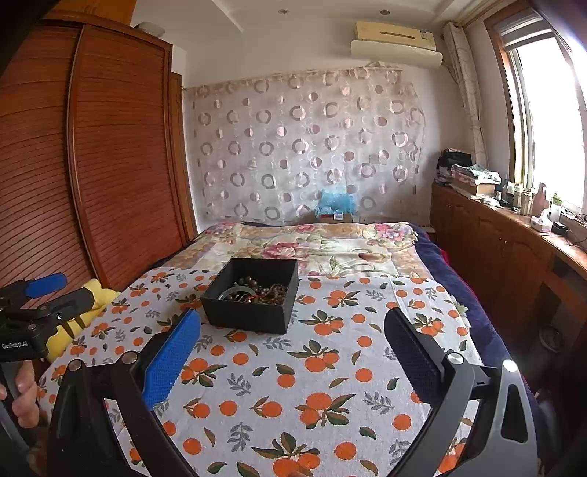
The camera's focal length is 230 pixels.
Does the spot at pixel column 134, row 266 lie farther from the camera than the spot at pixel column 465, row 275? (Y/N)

N.

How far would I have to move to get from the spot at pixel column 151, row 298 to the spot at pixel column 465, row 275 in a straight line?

Around 1.86 m.

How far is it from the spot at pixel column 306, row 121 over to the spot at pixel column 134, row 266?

Around 1.80 m.

